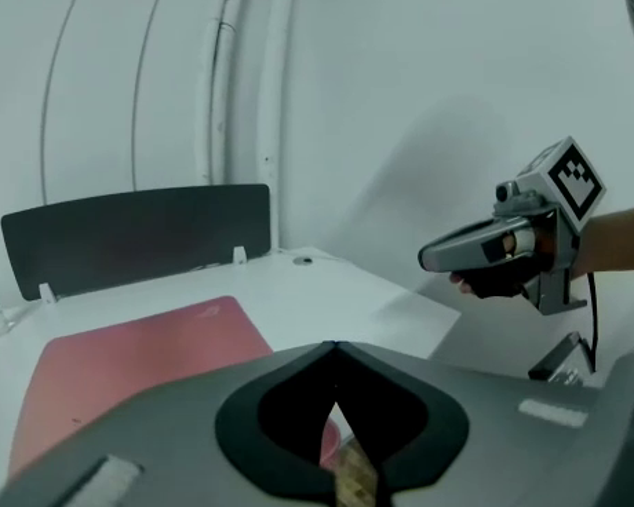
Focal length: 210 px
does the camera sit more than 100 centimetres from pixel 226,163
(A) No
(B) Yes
A
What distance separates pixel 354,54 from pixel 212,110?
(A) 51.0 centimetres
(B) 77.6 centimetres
A
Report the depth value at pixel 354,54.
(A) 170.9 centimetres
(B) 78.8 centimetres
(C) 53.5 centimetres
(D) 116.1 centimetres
C
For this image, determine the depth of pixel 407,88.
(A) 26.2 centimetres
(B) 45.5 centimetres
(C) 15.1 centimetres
B
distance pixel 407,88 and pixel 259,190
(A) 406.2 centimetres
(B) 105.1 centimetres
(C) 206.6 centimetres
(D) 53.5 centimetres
D
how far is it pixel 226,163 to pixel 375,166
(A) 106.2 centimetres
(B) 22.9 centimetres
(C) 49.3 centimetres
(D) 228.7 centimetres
C
